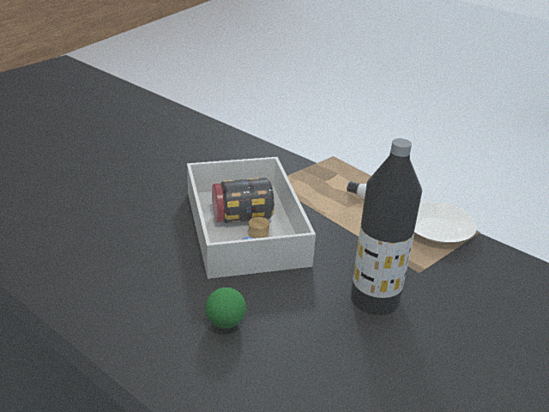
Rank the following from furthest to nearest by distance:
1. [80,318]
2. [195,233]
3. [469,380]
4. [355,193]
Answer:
[355,193] → [195,233] → [80,318] → [469,380]

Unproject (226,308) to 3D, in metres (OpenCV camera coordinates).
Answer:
(-0.077, 0.164, 1.003)

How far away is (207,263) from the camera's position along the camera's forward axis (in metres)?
1.130

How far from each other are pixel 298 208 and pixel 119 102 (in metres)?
0.797

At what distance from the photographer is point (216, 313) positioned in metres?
1.005

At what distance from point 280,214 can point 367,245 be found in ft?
1.114

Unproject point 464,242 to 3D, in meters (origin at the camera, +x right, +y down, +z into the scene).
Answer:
(0.387, 0.074, 1.279)

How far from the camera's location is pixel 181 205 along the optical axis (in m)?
1.349

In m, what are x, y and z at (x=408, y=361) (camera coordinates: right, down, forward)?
(0.213, 0.247, 0.998)

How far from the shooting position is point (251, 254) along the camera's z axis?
1.141 m

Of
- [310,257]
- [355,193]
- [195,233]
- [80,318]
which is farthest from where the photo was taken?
[355,193]

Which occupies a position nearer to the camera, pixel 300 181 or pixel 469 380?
pixel 469 380

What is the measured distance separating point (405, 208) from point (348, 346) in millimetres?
244

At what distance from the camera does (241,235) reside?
1260 mm

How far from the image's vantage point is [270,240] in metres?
1.134

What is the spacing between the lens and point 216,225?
1.286 meters

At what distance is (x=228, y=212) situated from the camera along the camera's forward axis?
4.086 feet

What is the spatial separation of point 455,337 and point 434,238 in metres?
0.280

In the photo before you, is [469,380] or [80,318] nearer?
[469,380]

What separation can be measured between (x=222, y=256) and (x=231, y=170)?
0.301m

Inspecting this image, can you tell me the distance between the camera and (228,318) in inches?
39.56

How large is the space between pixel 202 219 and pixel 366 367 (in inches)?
16.05

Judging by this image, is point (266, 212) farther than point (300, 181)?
No
